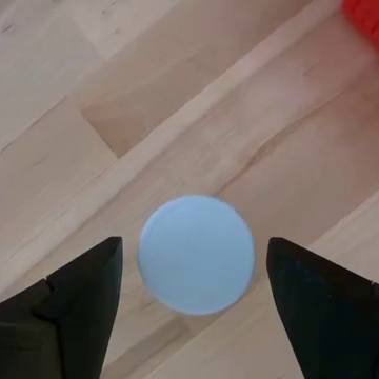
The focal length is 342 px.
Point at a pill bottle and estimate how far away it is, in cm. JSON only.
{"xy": [195, 254], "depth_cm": 9.8}
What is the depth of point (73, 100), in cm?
18.0
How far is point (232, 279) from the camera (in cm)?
9.6
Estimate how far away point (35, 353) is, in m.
0.051
